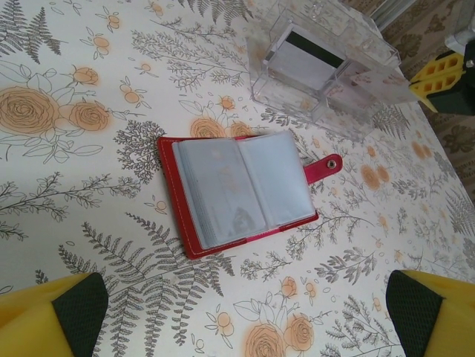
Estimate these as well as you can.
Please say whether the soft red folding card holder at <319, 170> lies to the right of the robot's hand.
Yes.
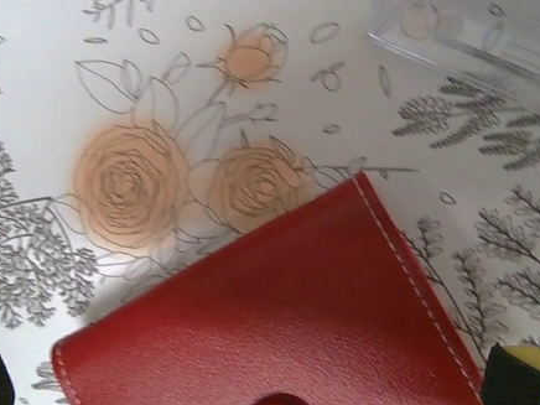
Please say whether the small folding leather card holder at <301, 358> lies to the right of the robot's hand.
Yes.
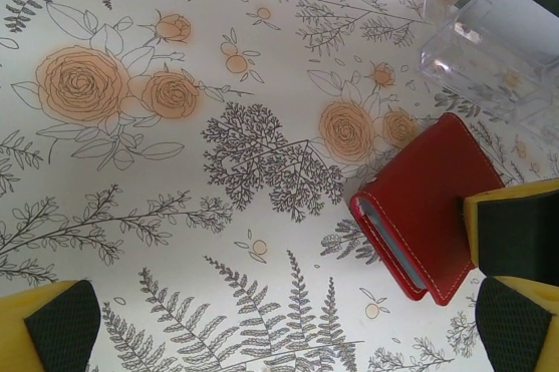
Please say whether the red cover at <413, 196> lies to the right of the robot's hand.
Yes.
